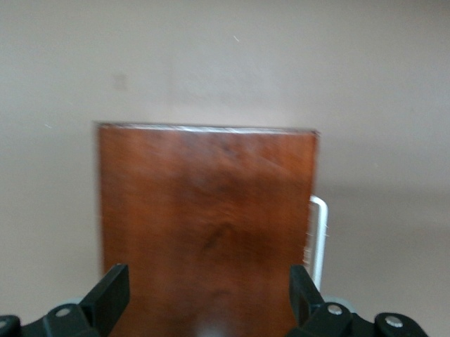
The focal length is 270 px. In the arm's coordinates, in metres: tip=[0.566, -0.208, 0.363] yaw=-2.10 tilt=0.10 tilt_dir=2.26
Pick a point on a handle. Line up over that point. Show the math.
Handle: at (319, 242)
Going straight down, the gripper lands at: (223, 198)
Offset right in the image ≈ 0.143 m
Offset up in the image ≈ -0.098 m
Image right, in the arm's axes = (cos(yaw), sin(yaw)) = (cos(-2.10), sin(-2.10)) = (-0.505, -0.863)
Image up, in the arm's axes = (-sin(yaw), cos(yaw)) = (0.863, -0.505)
Move = offset right × image right + offset up × image up = 0.143 × (-0.505, -0.863) + (-0.098) × (0.863, -0.505) = (-0.157, -0.074) m
New position = tip + move = (0.566, -0.208) + (-0.157, -0.074) = (0.409, -0.282) m
Distance to move = √((-0.157)² + (-0.074)²) = 0.174 m
Lined up already (within 0.02 m)? 0.174 ≥ 0.02, so no
